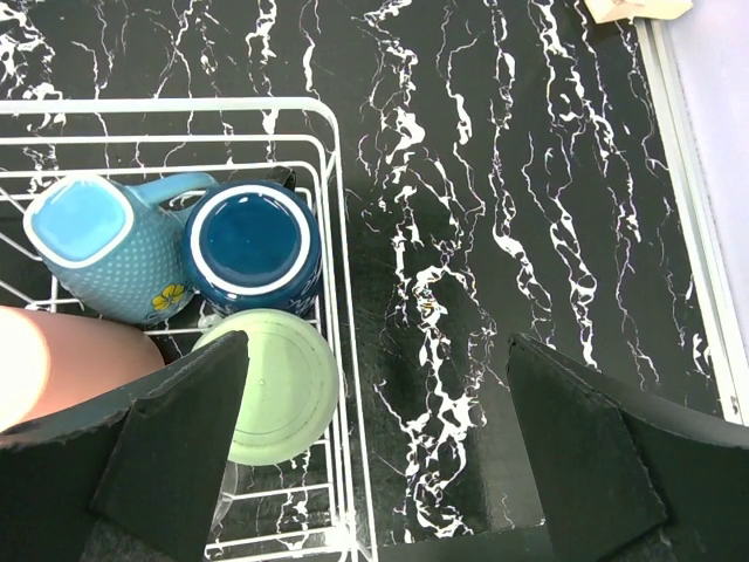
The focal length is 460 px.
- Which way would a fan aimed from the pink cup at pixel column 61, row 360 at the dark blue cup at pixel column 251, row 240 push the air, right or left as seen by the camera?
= right
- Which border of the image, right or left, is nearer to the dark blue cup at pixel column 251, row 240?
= left
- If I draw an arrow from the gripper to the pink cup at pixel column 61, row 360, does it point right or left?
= left
